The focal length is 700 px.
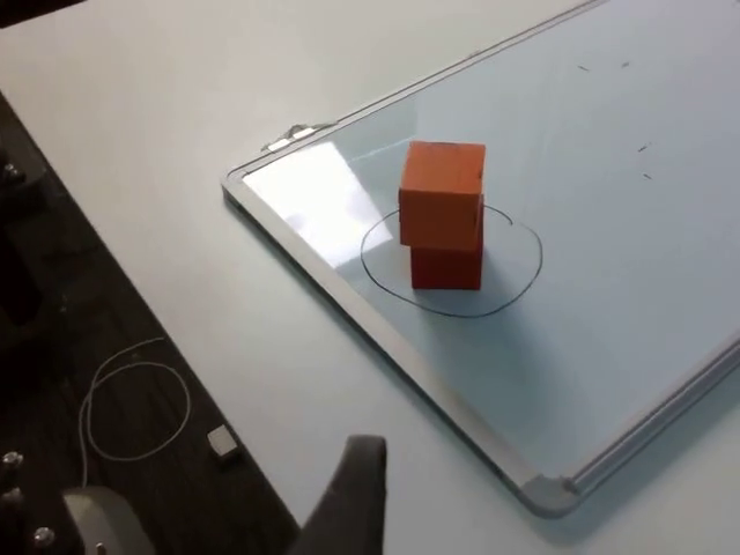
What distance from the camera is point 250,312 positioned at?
51.8 cm

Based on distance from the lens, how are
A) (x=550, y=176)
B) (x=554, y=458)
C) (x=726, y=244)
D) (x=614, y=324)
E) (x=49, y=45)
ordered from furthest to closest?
1. (x=49, y=45)
2. (x=550, y=176)
3. (x=726, y=244)
4. (x=614, y=324)
5. (x=554, y=458)

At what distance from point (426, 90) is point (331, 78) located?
0.104 metres

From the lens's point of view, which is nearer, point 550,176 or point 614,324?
point 614,324

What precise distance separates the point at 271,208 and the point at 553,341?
0.837ft

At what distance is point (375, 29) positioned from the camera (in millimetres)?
791

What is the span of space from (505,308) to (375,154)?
208 mm

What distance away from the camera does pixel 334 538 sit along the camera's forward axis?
0.273 feet

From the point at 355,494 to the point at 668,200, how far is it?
54.1cm

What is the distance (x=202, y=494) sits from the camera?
4.417 ft

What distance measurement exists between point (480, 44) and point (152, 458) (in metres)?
1.034

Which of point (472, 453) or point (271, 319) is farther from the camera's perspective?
point (271, 319)

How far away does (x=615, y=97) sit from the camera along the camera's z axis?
66.7 centimetres

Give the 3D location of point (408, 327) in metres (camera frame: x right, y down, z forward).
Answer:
(0.028, 0.021, 0.495)

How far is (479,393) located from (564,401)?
5.4 centimetres

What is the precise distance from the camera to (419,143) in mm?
466

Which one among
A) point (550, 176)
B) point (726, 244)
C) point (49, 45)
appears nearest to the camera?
point (726, 244)

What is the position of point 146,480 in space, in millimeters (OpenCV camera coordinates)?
(-432, 355, 1377)

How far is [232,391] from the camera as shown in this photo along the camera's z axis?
0.473 m

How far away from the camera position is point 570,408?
1.466 feet

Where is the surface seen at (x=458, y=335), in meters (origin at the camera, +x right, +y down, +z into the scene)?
(0.062, 0.027, 0.488)

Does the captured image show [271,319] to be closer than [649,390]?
No

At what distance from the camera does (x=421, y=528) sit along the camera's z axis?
15.91 inches
